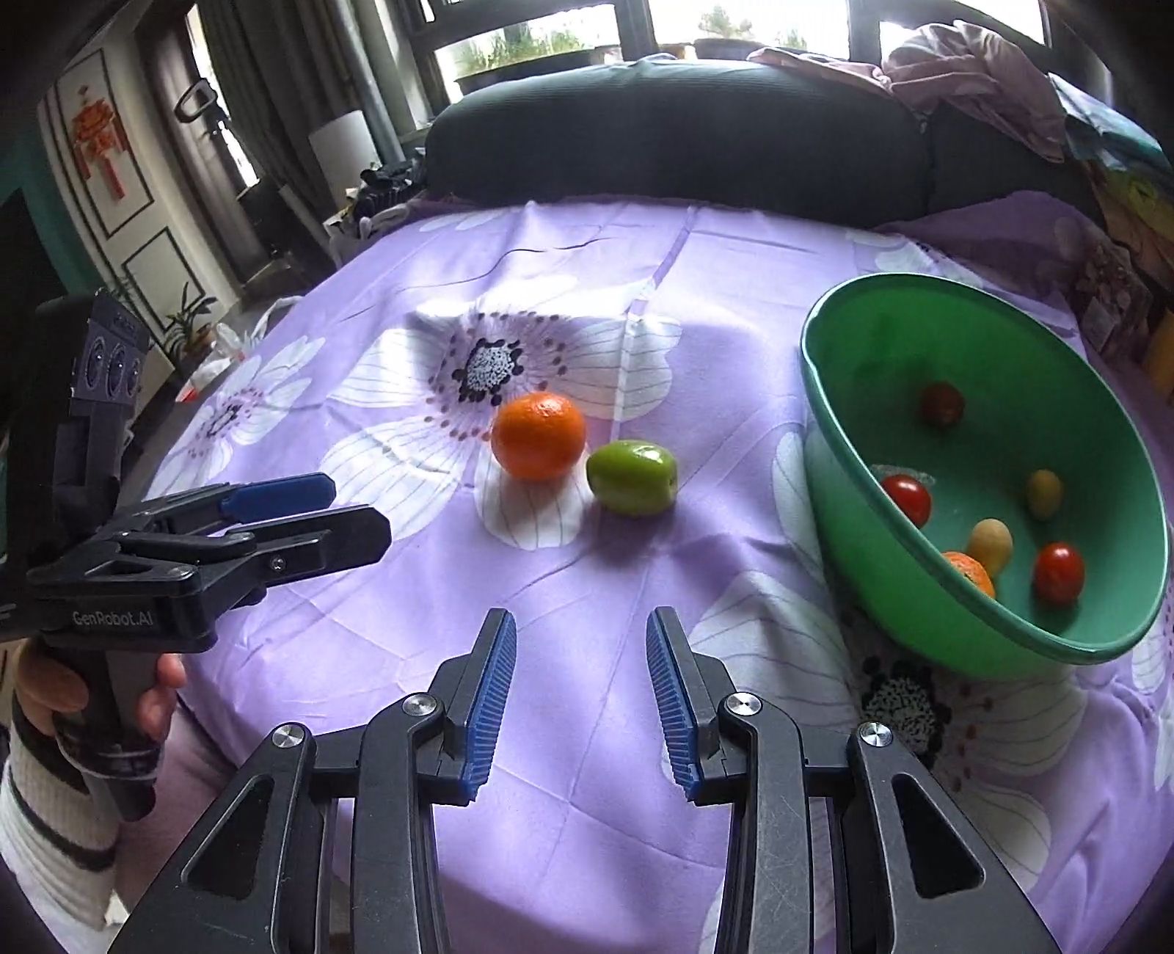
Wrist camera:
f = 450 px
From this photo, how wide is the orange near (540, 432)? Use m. ~0.045 m
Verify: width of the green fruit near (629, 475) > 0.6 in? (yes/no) Yes
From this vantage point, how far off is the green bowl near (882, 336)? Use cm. ~19.3 cm
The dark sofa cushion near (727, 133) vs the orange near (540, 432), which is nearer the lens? The orange
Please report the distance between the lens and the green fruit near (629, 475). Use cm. ~18.6 cm
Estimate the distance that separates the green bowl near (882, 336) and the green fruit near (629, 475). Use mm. ~162 mm
